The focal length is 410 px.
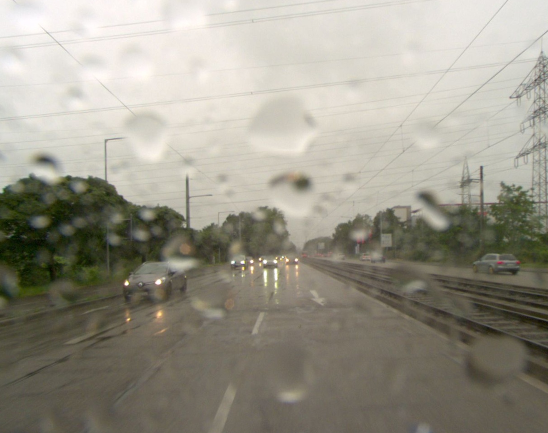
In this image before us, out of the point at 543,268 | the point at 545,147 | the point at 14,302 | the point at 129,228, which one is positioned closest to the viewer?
the point at 14,302

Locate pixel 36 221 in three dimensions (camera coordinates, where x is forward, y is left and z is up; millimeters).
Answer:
(18988, 10371, -313)

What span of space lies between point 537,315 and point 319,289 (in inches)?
375

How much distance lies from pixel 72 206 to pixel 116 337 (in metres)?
14.0

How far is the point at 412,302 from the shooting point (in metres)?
14.1

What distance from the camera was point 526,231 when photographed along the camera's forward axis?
140 ft

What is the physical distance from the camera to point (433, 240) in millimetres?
64979

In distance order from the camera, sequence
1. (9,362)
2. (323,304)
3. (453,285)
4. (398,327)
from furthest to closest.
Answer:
1. (453,285)
2. (323,304)
3. (398,327)
4. (9,362)

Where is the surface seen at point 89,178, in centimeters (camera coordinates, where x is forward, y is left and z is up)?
(2124, 897, 173)

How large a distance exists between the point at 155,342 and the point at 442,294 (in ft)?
37.2

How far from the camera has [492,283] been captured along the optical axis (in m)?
20.4

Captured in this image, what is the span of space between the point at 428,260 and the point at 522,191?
21.7m

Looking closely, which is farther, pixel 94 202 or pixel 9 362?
pixel 94 202

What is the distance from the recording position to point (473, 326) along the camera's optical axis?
947cm

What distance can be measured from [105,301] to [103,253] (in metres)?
14.8

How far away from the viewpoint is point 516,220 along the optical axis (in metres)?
43.3

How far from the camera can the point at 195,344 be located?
7.83 meters

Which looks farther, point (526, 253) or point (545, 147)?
point (545, 147)

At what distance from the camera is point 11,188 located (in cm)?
2028

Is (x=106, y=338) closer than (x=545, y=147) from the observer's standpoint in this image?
Yes

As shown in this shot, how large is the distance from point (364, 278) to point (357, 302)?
555 inches

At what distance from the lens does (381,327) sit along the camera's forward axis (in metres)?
8.92

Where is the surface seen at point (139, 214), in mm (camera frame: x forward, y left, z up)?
(29568, 9232, 19)
